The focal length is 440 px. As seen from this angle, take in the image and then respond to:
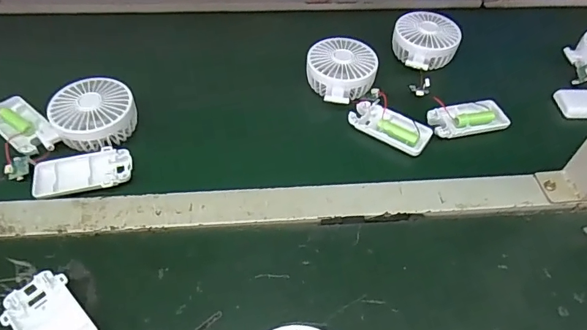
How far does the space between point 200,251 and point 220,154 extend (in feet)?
0.580

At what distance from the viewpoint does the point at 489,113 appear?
0.540 m

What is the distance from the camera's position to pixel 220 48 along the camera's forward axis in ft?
1.932

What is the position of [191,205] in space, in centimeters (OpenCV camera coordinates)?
(-10.2, 4.1, 43.8)

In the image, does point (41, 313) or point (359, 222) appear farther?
point (359, 222)

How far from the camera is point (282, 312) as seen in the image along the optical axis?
1.250 feet

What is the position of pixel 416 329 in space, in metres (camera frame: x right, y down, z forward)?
(0.105, 0.140, 0.374)

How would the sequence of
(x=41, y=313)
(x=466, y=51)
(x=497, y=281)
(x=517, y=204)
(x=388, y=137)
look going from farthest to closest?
(x=466, y=51) → (x=388, y=137) → (x=517, y=204) → (x=497, y=281) → (x=41, y=313)

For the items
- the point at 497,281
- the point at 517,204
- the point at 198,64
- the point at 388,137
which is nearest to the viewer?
the point at 497,281

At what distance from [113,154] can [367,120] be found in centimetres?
29.5

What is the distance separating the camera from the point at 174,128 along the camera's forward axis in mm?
546

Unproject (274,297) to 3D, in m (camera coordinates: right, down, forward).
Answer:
(-0.017, 0.117, 0.390)

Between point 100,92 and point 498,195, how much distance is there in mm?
446

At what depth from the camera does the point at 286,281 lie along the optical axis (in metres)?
0.399

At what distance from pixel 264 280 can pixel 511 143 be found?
331mm

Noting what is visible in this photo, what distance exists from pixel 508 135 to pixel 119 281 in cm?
45.4

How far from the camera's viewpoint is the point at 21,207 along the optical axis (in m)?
0.431

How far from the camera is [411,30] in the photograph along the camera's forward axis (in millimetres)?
592

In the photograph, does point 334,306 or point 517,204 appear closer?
point 334,306

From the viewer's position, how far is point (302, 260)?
412 mm

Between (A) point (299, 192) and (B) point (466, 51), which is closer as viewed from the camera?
(A) point (299, 192)

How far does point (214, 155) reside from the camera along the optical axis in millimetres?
560

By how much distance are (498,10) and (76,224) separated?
703 mm
